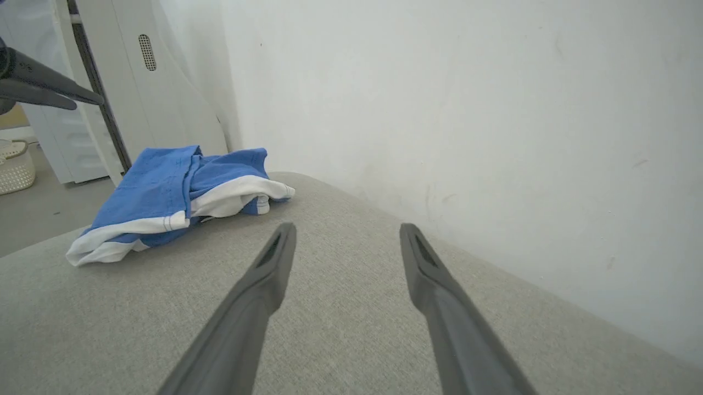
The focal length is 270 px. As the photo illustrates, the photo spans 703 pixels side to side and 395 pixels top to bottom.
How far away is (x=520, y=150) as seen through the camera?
35.7cm

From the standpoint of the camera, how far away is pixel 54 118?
1041 millimetres

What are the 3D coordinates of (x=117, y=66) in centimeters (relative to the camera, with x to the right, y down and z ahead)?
(-56.4, -31.9, 64.0)

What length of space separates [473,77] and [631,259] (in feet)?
0.978

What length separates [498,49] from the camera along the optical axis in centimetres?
33.5

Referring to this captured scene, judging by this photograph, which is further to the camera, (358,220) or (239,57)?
(239,57)

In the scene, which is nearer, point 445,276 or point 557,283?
point 445,276

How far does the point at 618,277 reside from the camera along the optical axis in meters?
0.321

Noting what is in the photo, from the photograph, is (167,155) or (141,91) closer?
(167,155)

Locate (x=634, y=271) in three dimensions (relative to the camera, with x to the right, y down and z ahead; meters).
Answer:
(0.344, 0.090, 0.307)

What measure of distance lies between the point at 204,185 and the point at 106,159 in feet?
2.105

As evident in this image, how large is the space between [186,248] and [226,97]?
0.789 metres

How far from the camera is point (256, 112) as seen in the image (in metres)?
0.815

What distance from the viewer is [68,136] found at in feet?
3.588

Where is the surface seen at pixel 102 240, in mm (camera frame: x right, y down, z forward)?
(-236, 42, 253)

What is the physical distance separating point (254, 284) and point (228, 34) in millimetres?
914

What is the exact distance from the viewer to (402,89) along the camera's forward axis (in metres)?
0.450

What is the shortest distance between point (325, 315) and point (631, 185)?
356 millimetres

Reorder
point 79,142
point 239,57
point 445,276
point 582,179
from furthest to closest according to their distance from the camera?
point 79,142
point 239,57
point 582,179
point 445,276

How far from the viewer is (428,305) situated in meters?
0.078

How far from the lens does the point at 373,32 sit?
1.479 feet

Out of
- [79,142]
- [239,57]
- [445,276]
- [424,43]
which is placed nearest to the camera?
[445,276]

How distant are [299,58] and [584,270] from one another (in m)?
0.637
